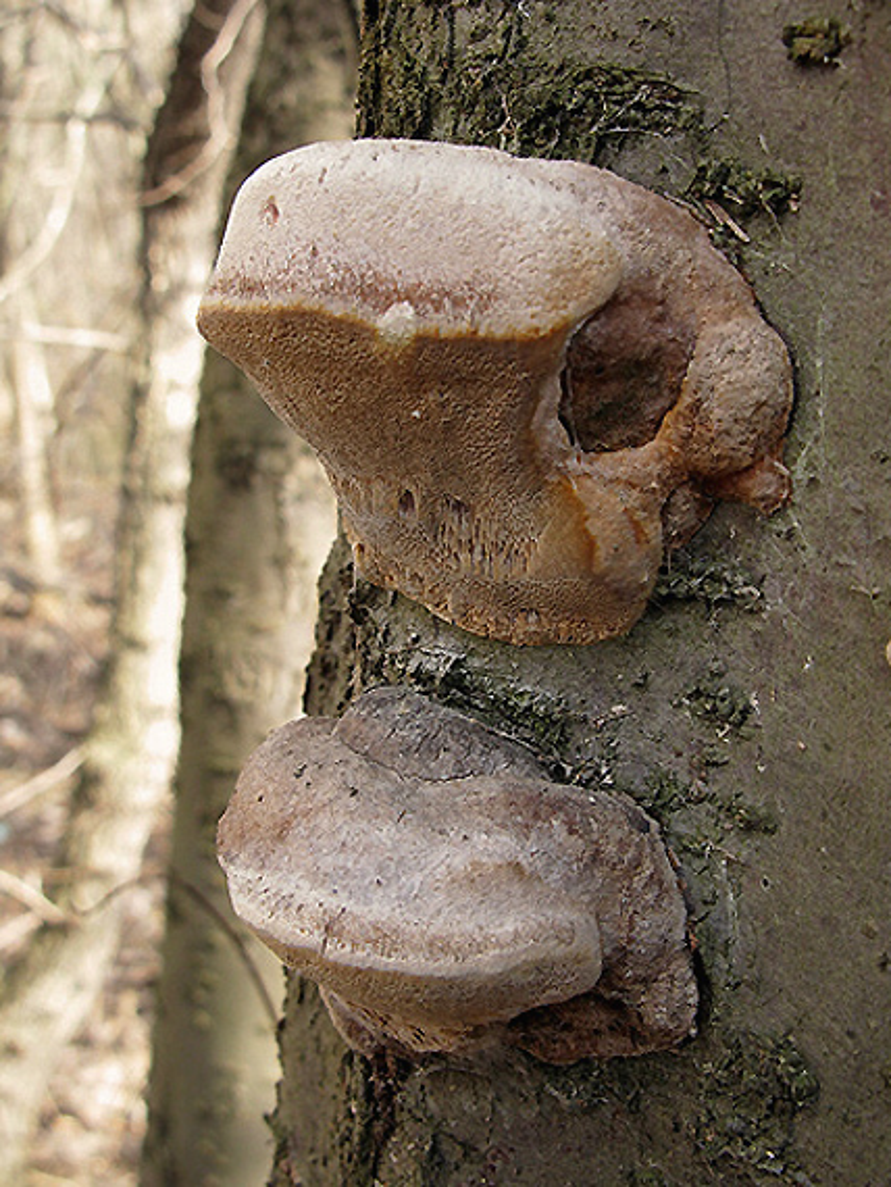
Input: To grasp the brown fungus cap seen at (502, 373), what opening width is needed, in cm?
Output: About 12.0 centimetres across.
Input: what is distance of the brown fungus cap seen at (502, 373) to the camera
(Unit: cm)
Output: That's 32.8 centimetres.
